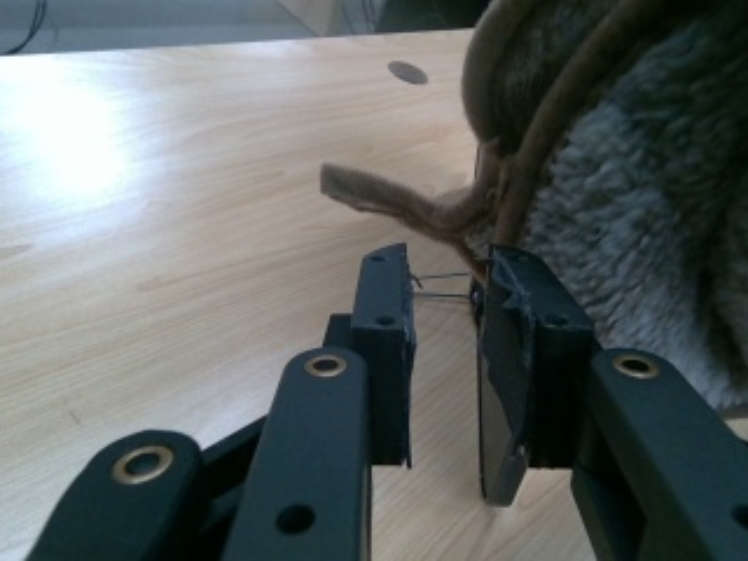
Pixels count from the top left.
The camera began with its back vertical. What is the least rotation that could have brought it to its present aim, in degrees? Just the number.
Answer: 46
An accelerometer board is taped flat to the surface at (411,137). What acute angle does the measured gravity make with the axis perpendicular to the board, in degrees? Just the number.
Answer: 0
